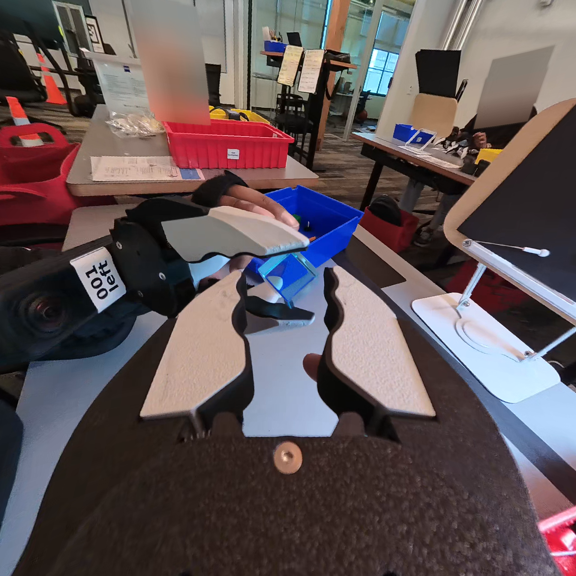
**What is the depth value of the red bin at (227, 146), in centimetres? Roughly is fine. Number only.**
79

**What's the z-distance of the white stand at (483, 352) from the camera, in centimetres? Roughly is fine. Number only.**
44

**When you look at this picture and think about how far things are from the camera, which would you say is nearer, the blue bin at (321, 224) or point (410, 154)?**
blue bin at (321, 224)

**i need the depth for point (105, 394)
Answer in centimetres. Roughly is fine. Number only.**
7

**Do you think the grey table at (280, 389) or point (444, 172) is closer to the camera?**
grey table at (280, 389)

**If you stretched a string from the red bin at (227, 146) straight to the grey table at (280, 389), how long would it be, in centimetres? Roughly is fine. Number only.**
78

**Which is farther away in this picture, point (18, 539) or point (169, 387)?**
point (18, 539)

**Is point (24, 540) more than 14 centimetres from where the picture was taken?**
yes

